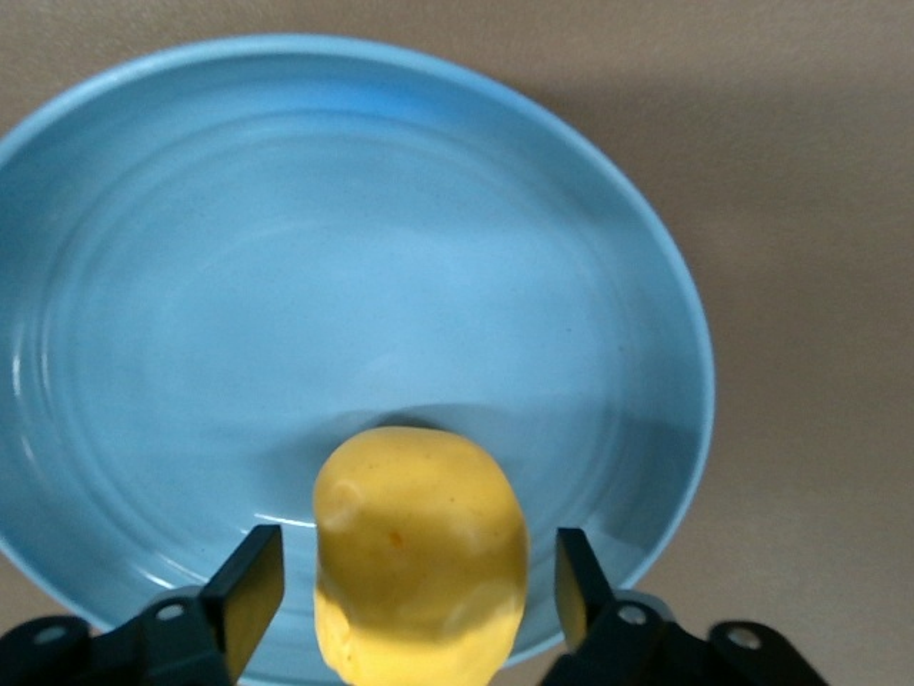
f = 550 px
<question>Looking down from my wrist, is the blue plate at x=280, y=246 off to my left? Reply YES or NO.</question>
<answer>YES</answer>
